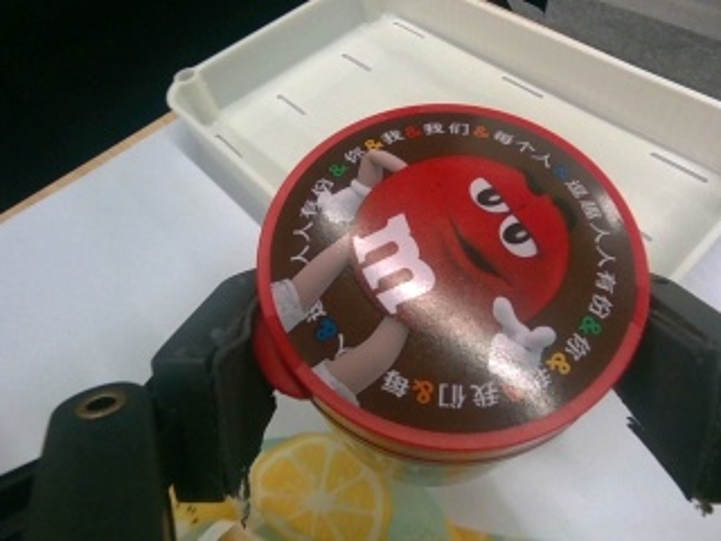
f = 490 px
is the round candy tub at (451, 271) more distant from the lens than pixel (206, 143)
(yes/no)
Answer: No.
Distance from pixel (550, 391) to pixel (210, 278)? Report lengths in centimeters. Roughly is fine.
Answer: 25 centimeters.
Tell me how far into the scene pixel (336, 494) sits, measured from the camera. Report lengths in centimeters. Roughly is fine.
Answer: 17 centimeters.
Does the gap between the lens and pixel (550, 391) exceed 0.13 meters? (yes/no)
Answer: No.
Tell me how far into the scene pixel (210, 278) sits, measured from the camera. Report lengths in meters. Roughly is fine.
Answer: 0.29 meters.
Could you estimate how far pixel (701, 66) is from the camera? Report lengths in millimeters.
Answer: 1176 millimeters.
